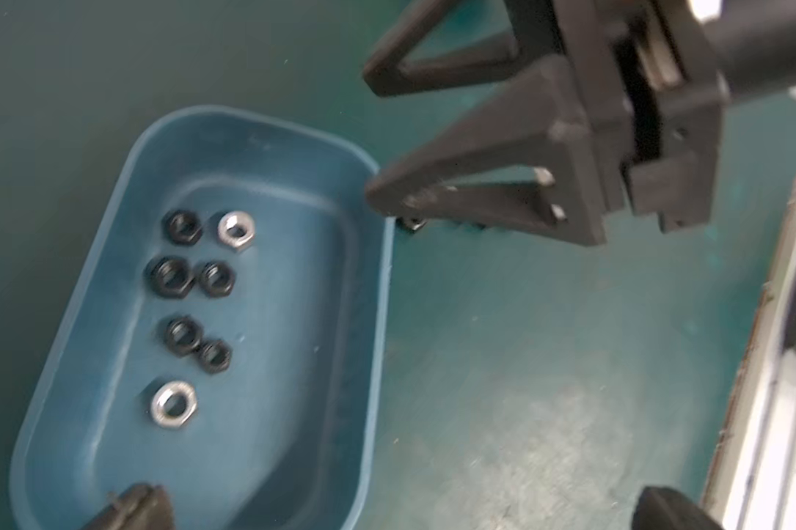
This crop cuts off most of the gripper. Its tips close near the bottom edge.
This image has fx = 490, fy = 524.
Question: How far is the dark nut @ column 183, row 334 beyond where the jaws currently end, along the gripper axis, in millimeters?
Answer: About 191 mm along the axis.

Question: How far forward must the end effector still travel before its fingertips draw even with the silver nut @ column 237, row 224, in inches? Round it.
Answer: 10 in forward.

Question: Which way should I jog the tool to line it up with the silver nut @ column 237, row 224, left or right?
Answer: I'm going with left.

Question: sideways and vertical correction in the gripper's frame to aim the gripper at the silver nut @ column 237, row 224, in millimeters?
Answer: Move the gripper 118 mm left and 63 mm down.

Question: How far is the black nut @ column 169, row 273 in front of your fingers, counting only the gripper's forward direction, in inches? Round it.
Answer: 9 in forward.

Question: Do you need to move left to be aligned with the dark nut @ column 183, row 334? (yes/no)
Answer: yes

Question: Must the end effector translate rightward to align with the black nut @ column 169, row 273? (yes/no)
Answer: no

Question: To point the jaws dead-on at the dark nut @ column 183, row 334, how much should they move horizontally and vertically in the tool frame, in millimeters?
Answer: Aligning the claw with the dark nut @ column 183, row 334 in the gripper's own frame takes 139 mm left and 104 mm down.

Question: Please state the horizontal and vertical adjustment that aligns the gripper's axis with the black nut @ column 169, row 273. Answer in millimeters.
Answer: Aligning the claw with the black nut @ column 169, row 273 in the tool frame takes 153 mm left and 78 mm down.

